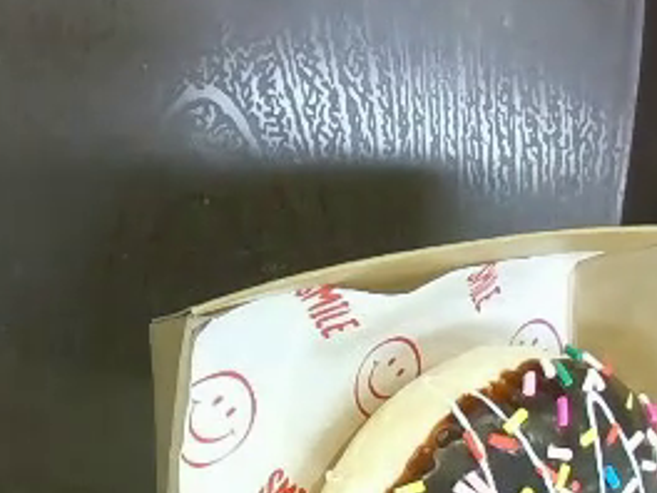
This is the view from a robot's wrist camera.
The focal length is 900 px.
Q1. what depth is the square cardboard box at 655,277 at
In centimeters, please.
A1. ~19.5cm

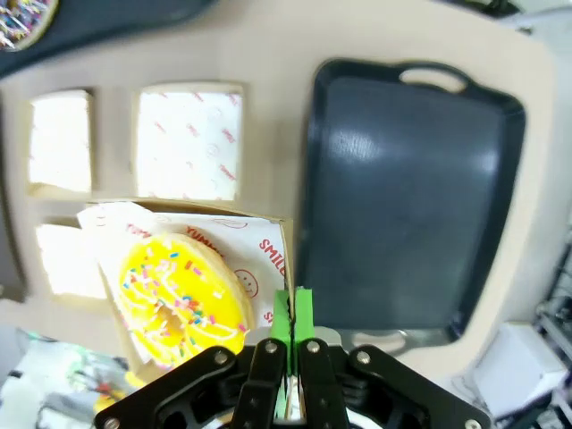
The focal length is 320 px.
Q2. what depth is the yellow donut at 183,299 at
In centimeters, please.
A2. ~14.4cm

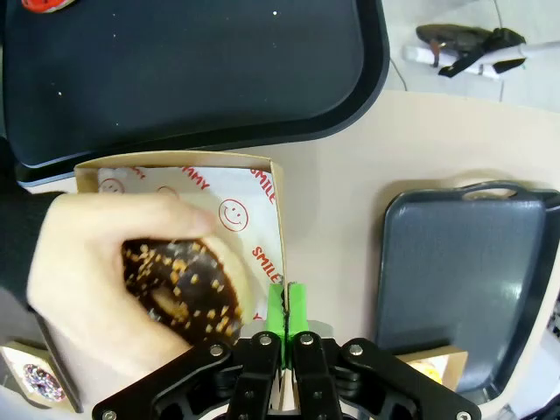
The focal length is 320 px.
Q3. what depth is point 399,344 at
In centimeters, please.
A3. ~38.8cm

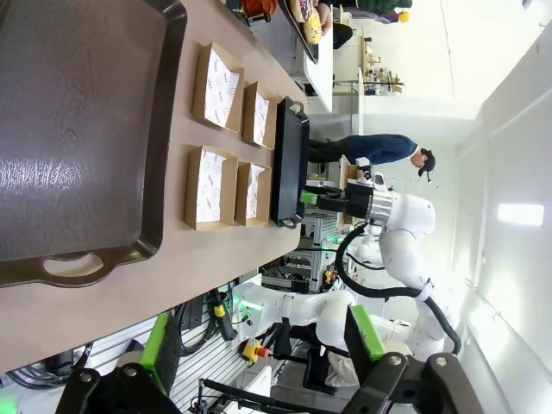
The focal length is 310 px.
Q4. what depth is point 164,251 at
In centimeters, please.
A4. ~47.6cm

